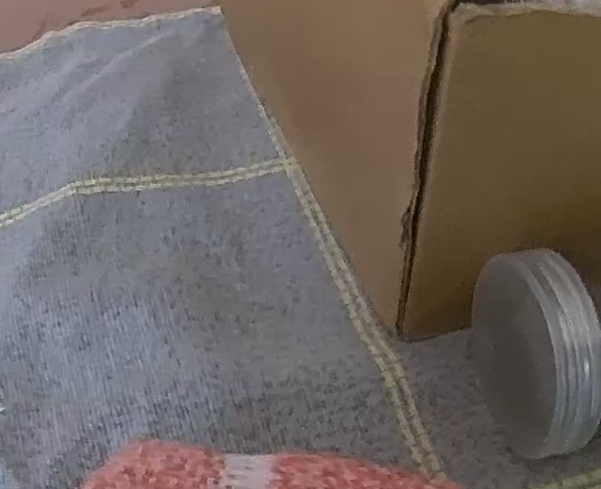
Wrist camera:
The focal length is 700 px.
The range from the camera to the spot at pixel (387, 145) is 6.8 in.
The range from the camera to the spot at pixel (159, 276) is 8.6 in.
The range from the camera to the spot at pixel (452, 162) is 6.2 in.
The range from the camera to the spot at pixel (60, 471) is 6.6 in.
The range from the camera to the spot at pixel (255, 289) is 8.5 in.
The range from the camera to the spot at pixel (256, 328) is 8.0 in.
